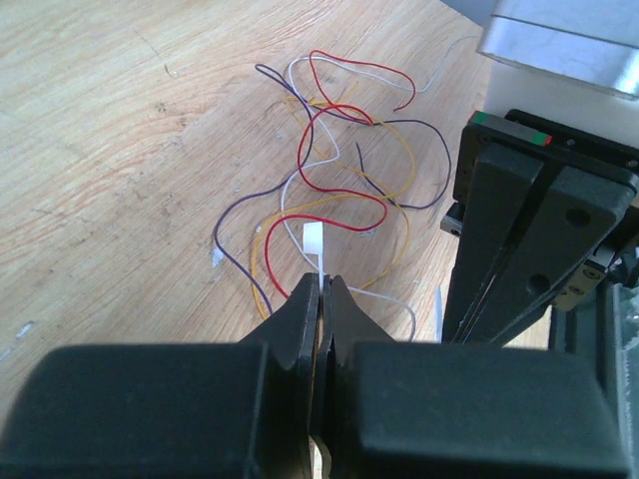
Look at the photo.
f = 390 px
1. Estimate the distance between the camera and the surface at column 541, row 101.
13.6 centimeters
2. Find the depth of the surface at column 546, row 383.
3.2 centimeters
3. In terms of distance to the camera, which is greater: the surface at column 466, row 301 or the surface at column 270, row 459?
the surface at column 466, row 301
